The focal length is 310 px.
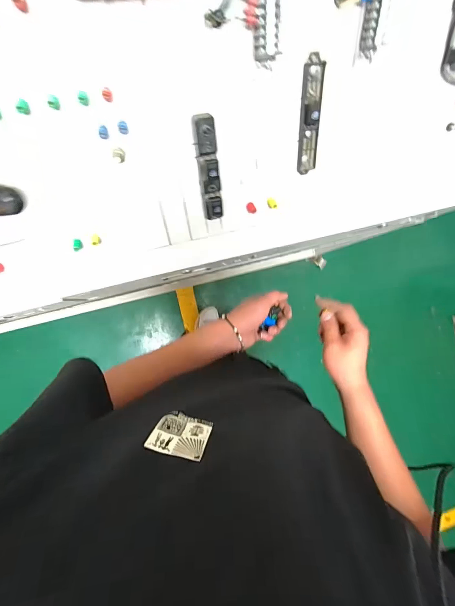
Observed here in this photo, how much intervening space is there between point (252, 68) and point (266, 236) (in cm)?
26.1

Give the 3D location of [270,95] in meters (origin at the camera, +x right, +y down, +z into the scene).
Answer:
(0.057, -0.274, 0.403)

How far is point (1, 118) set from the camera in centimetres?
34.3

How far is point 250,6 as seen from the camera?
323 mm

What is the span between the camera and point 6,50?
0.311 metres

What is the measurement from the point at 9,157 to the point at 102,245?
0.151 m

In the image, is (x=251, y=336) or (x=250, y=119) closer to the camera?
(x=250, y=119)

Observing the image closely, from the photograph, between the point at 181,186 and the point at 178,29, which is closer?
the point at 178,29

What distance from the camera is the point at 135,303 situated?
4.819 ft

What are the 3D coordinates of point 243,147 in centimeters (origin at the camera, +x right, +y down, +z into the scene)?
(2.2, -22.1, 43.2)

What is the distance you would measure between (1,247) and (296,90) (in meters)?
0.466

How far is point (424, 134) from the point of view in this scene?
523mm

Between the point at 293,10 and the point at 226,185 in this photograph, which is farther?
the point at 226,185

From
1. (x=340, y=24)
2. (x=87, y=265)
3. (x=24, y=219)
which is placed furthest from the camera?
(x=87, y=265)

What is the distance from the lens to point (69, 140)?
1.224ft

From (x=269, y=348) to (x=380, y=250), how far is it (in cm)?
75.5

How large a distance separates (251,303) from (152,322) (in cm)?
111.0

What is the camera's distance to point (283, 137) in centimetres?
44.2

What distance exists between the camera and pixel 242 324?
49.5 cm

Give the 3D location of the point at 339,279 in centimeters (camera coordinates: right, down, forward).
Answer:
(59.0, -12.3, 161.3)

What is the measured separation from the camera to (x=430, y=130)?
1.701 feet

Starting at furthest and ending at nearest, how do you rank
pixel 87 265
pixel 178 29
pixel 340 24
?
pixel 87 265 → pixel 340 24 → pixel 178 29

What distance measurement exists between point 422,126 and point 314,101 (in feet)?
0.783
